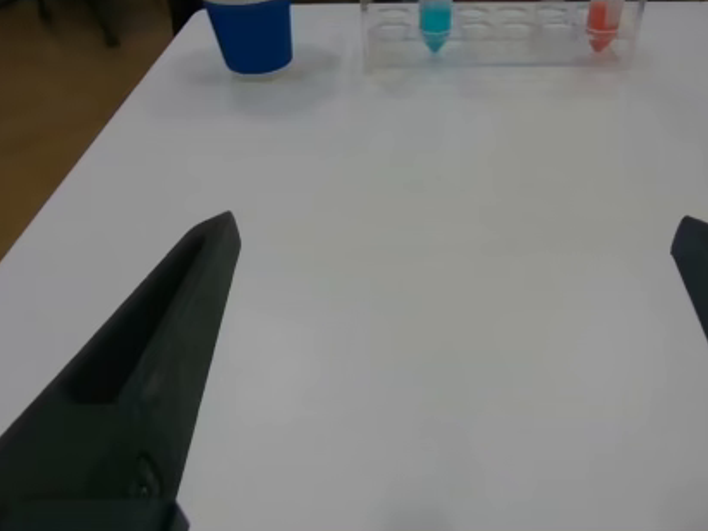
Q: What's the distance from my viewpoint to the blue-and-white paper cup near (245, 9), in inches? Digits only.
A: 17.3
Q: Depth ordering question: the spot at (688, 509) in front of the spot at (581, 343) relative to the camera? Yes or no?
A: Yes
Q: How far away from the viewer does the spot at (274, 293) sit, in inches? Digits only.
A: 12.2
